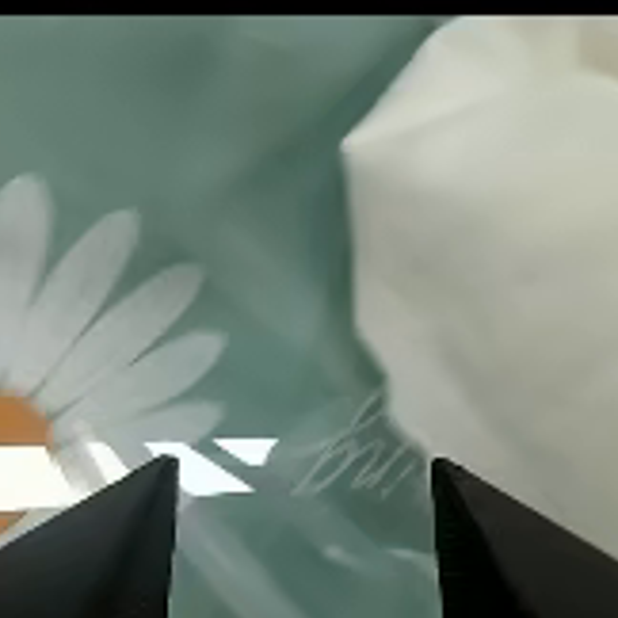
How far is the surface at (257, 440) to the surface at (337, 482)? Reply in plain English. Approximately 4cm.
Would you say the surface at (337, 482) sits under 60cm away from the camera? Write 1 for yes and 0 for no. 1
Depth to the surface at (257, 440), please. Reply in plain English. I'd say 24cm.
Quick one: depth of the surface at (288, 513)? Reply in plain English. Somewhere near 26cm.
For this photo, is the surface at (154, 47) or the surface at (314, 589) closer to the camera? Reply in plain English. The surface at (154, 47) is closer to the camera.
10cm — is the surface at (74, 185) closer than that to the camera? Write 1 for yes and 0 for no. 0
